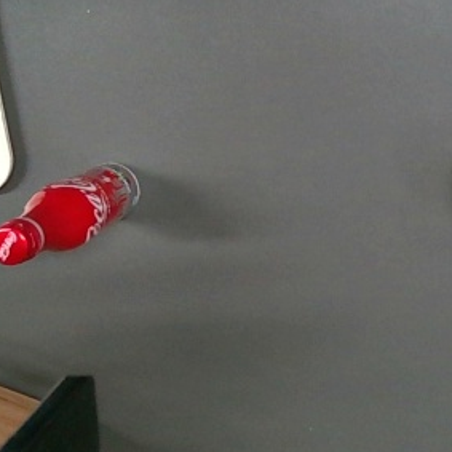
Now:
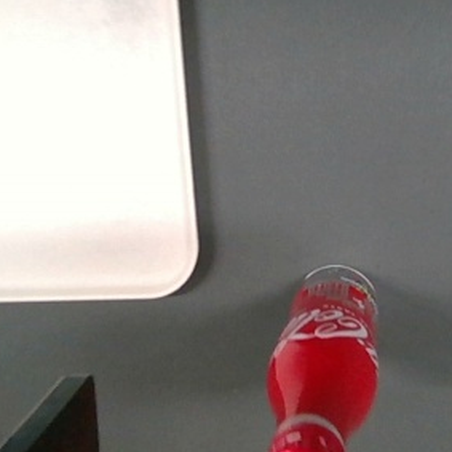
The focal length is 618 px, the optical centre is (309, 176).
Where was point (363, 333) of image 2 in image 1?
[90, 188]
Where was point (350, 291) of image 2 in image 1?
[104, 173]
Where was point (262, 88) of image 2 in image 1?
[44, 44]
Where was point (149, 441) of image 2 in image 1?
out of view
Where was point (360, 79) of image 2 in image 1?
[109, 32]
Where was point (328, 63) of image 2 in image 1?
[86, 23]
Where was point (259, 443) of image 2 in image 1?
[73, 293]
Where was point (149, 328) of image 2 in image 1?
out of view
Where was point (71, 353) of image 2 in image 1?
out of view
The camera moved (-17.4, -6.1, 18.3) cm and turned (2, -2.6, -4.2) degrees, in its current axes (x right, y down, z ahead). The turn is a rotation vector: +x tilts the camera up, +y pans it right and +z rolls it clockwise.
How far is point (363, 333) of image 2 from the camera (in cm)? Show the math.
Match in image 1: (90, 188)
Lens distortion: small
With the camera's turn undone = (90, 188) rotated by (-2, 2.6, 4.2) degrees = (120, 194)
Parallax in x = 120 - 363 = -243 px
Pixels from centre = 120 - 309 = -189 px
Depth = (focal length · move right - pixels from centre · move ahead) / parallax = (618 · (-17.4) - (-189) · 18.3) / (-243) = (-10753.2 - (-3458.7)) / (-243) = -7294.5 / (-243) = 30.0 cm
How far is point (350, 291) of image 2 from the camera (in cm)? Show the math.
Match in image 1: (104, 173)
Lens distortion: small
With the camera's turn undone = (104, 173) rotated by (-2, 2.6, 4.2) degrees = (135, 181)
Parallax in x = 135 - 350 = -215 px
Pixels from centre = 135 - 309 = -174 px
Depth = (focal length · move right - pixels from centre · move ahead) / parallax = (618 · (-17.4) - (-174) · 18.3) / (-215) = (-10753.2 - (-3184.2)) / (-215) = -7569 / (-215) = 35.2 cm
